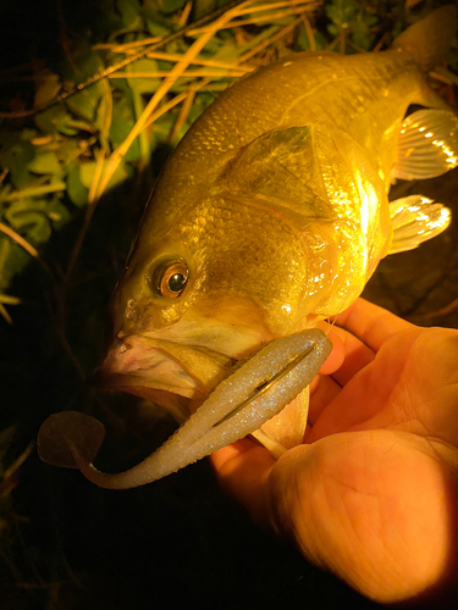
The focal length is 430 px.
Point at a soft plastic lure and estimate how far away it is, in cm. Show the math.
Position in the image: (209, 419)
Edges: (48, 462), (331, 348)
Size in pixels = sqrt((331 - 48)^2 + (462 - 348)^2) = 305 px
Physical size ≈ 10.0 cm
Distance = focal length * physical size / size in pixels = 430 * 10.0 / 305 = 14.1 cm
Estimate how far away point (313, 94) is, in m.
0.200
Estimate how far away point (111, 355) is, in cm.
15.7
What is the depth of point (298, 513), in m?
0.143
